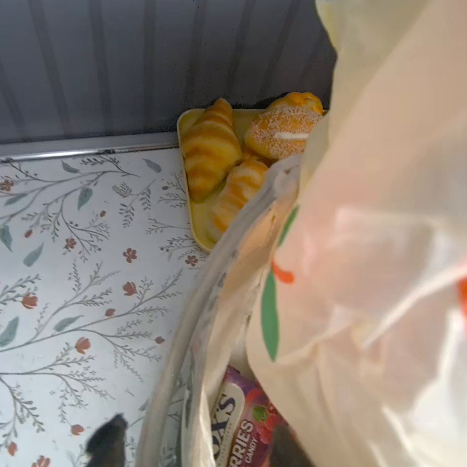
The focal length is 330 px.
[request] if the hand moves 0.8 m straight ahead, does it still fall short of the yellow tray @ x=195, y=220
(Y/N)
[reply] N
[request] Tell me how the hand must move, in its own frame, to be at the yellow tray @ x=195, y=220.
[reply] Right by 0.005 m, down by 0.054 m, forward by 0.323 m
